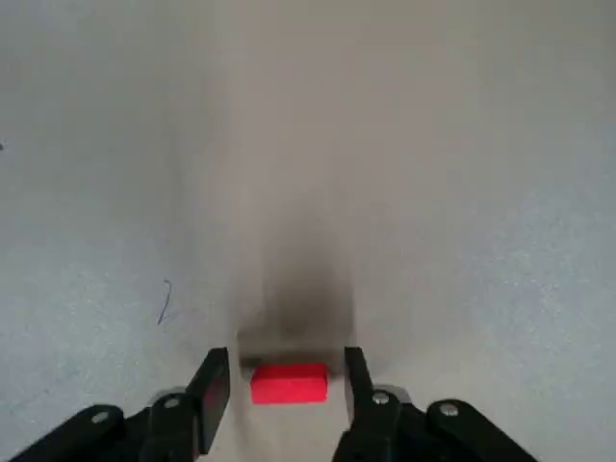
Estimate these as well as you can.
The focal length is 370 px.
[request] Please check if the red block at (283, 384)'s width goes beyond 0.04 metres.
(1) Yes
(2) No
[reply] 2
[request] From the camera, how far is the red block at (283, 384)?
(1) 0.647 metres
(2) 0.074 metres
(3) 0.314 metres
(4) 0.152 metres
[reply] 4
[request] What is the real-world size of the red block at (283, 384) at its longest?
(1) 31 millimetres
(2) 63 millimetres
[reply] 1
